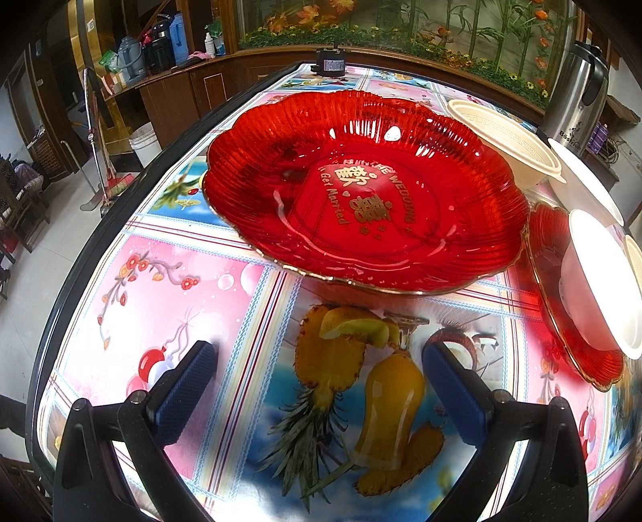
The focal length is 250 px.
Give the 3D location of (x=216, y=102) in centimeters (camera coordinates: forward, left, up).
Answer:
(104.6, 57.7, 93.6)

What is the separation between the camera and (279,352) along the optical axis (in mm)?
112

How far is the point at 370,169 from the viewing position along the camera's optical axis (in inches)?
7.31

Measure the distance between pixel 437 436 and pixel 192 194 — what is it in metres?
0.23

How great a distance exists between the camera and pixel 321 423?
9.4 cm

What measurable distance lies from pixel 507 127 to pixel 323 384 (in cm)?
35.9

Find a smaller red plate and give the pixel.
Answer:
(562, 321)

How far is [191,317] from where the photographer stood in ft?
0.40

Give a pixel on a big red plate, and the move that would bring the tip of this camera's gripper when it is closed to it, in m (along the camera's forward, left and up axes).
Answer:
(361, 200), offset (0.035, -0.029, 0.083)

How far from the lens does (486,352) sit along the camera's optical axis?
4.28 inches

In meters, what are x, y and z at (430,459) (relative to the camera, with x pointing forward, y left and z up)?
(0.082, -0.051, -0.088)

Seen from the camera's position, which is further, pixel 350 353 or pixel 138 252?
pixel 138 252

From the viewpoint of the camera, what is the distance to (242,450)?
85 millimetres

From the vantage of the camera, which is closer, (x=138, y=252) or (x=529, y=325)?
(x=529, y=325)

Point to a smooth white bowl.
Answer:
(593, 281)

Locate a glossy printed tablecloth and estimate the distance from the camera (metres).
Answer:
(208,281), 0.133 metres

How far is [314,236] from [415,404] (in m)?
0.11

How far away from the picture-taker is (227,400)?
0.10 meters

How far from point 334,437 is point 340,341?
4.6 cm

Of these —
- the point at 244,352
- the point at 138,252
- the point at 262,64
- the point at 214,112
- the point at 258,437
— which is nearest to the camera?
the point at 258,437

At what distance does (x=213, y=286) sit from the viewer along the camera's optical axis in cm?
13.1
